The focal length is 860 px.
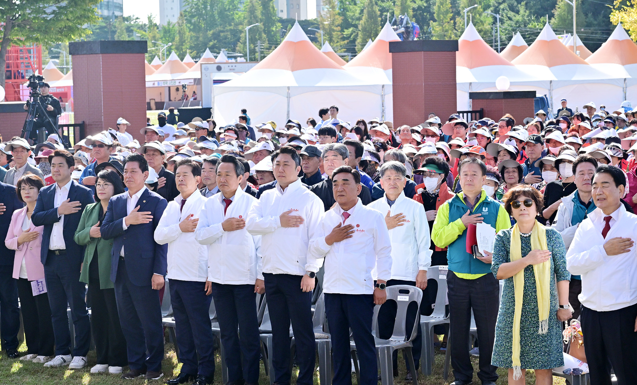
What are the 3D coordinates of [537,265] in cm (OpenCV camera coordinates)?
(146, 49, 571)

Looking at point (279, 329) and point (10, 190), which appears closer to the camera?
point (279, 329)

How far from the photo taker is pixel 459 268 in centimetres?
705

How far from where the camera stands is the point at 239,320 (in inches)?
288

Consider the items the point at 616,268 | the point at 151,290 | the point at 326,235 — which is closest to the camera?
the point at 616,268

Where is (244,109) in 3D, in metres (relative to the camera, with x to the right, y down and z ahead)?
(-2.16, -2.42, 25.22)

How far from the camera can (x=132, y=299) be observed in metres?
7.92

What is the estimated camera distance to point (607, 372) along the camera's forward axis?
18.5 ft

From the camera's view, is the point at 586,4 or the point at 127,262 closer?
the point at 127,262

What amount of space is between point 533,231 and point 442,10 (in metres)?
75.3

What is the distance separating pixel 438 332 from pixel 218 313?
7.12ft

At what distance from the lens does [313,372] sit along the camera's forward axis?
22.9 ft

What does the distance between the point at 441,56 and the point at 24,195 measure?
17897 millimetres

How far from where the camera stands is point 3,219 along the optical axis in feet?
29.4

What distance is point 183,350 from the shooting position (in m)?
7.74

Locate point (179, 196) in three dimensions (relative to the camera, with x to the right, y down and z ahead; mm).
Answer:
(-1339, 43, 8373)

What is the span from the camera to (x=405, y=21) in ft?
145

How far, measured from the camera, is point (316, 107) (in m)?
28.2

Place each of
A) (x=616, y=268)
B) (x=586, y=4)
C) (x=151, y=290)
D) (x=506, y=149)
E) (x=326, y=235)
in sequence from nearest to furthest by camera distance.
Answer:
(x=616, y=268), (x=326, y=235), (x=151, y=290), (x=506, y=149), (x=586, y=4)

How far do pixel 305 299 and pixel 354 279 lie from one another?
0.56m

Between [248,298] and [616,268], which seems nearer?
[616,268]

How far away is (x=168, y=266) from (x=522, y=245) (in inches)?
127

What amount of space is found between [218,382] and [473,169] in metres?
2.95
